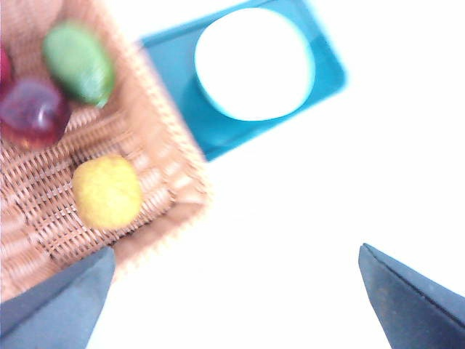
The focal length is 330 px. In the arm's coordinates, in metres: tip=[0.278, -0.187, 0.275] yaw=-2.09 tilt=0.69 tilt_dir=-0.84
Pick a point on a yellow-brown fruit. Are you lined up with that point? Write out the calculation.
Yellow-brown fruit: pixel (106, 191)
Going straight down, the gripper lands at: (181, 267)
Error right in the picture ≈ -0.075 m
Error up in the picture ≈ 0.064 m
Picture right, in the arm's axes = (cos(yaw), sin(yaw)) = (cos(-2.09), sin(-2.09)) = (-0.496, -0.868)
Picture up, in the arm's axes = (-sin(yaw), cos(yaw)) = (0.868, -0.496)
Move = error right · picture right + error up · picture up = -0.075 · (-0.496, -0.868) + 0.064 · (0.868, -0.496) = (0.093, 0.033) m
Target = tip + move = (0.278, -0.187) + (0.093, 0.033) = (0.371, -0.154) m
Length of the move = √(0.093² + 0.033²) = 0.099 m
Lined up (within 0.02 m)? 0.099 ≥ 0.02, so no
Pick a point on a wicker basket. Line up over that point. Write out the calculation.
Wicker basket: pixel (43, 188)
Going straight down, the gripper lands at: (181, 267)
Error right in the picture ≈ -0.140 m
Error up in the picture ≈ 0.076 m
Picture right, in the arm's axes = (cos(yaw), sin(yaw)) = (cos(-2.09), sin(-2.09)) = (-0.496, -0.868)
Picture up, in the arm's axes = (-sin(yaw), cos(yaw)) = (0.868, -0.496)
Move = error right · picture right + error up · picture up = -0.140 · (-0.496, -0.868) + 0.076 · (0.868, -0.496) = (0.135, 0.084) m
Target = tip + move = (0.278, -0.187) + (0.135, 0.084) = (0.413, -0.103) m
Length of the move = √(0.135² + 0.084²) = 0.159 m
Lined up before moving (within 0.02 m)? 0.159 ≥ 0.02, so no
